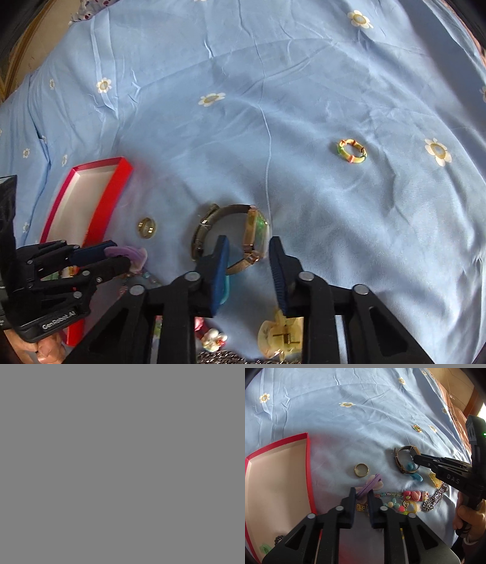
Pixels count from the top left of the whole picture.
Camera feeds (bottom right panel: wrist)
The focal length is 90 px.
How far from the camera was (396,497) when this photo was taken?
13.6cm

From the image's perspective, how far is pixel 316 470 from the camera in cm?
14.7

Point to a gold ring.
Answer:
(361, 470)

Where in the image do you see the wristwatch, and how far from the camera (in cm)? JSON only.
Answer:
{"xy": [397, 462], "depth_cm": 16.1}

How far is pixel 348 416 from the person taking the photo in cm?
20.4

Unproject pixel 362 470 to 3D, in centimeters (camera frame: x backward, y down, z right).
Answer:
(-15.2, 0.6, 0.3)

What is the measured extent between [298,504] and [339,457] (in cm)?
10.7

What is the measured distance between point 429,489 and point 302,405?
1.370 ft

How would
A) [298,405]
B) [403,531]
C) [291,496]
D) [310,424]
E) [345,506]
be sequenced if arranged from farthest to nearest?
[298,405] → [310,424] → [291,496] → [345,506] → [403,531]

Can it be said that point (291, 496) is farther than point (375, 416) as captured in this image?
No

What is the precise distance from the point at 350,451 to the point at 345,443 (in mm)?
20

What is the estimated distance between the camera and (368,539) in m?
0.10

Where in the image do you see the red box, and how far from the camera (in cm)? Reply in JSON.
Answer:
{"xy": [308, 458], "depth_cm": 13.3}

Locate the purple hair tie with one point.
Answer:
(371, 482)

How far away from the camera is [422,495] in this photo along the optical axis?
137 millimetres

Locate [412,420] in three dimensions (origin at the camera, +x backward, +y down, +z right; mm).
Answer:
(-258, -164, 179)

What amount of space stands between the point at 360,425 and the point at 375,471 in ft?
0.34

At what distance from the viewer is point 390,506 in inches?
4.96

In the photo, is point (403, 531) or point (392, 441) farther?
point (392, 441)

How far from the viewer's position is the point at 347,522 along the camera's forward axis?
6.6cm

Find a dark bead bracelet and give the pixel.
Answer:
(279,539)

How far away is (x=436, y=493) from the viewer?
0.469ft

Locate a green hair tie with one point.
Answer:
(264, 548)
